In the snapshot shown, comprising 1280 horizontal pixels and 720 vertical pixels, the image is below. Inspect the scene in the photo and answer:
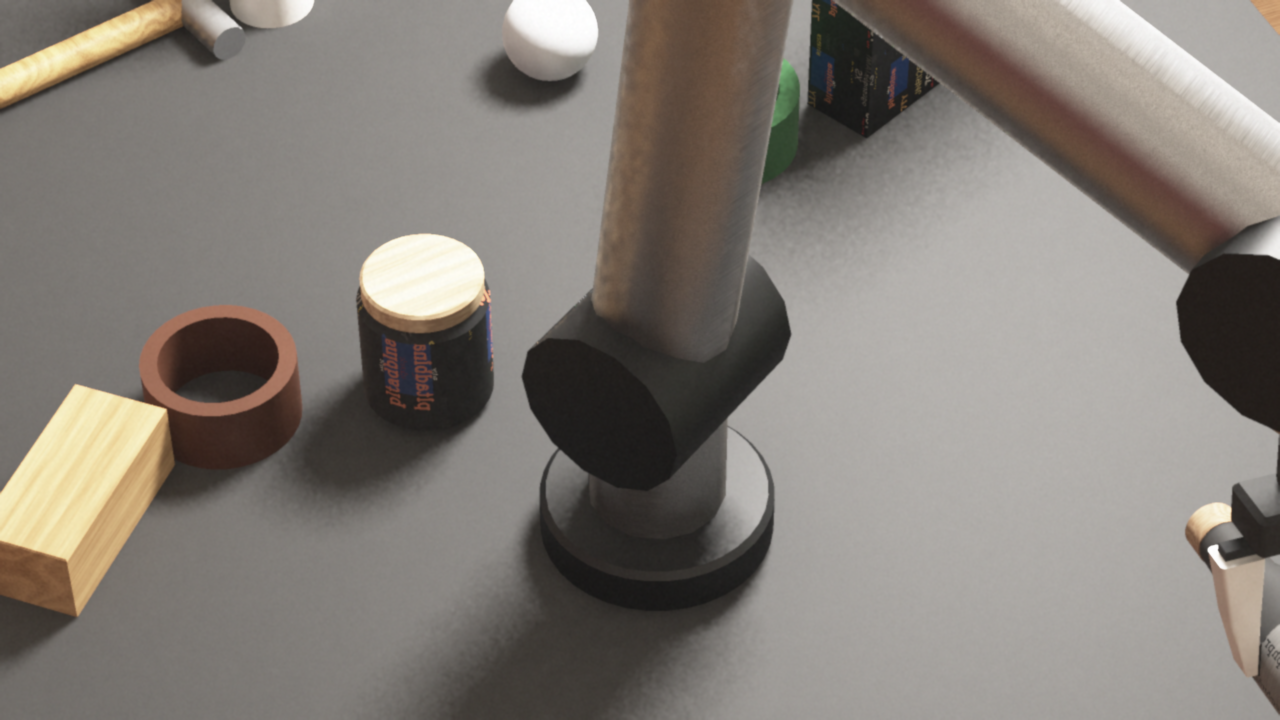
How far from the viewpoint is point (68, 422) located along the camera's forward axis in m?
2.014

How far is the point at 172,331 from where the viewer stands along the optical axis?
2075 millimetres

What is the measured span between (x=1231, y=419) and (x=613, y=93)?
505 mm

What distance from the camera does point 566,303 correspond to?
2162 millimetres

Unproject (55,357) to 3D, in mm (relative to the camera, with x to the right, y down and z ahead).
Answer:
(-377, -2, 2127)

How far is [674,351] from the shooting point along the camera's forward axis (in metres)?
1.851

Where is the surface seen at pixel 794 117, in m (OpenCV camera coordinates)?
(0.105, -0.164, 2.234)

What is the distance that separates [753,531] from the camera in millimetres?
1973

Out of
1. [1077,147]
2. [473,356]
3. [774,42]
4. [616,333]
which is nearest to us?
[1077,147]

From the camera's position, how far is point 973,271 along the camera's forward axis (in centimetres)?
218.2

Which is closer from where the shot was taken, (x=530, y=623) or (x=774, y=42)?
(x=774, y=42)

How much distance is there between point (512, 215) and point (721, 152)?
1.652 ft

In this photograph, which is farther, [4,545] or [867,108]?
[867,108]

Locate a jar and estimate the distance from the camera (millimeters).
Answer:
[425,332], 2016 millimeters

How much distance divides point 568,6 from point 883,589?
52.1cm

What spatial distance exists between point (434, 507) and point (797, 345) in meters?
0.269

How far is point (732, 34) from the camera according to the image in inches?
65.71

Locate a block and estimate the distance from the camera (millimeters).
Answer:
(80,497), 1970 millimeters

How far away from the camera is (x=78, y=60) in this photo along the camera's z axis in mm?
2310
